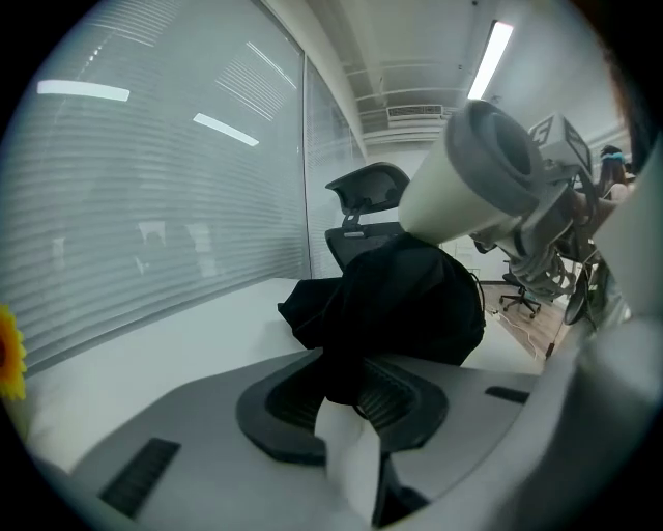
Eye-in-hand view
### So is the point at 382,170 further from the camera than 60 centimetres, would you say?
no

### the depth at the point at 320,200? Round it.
95 centimetres

### In this picture, how far from the camera is the point at 222,331? Round it.
21 centimetres

### How far does the point at 243,252 lie from the point of view of this shot? Round it.
47 centimetres

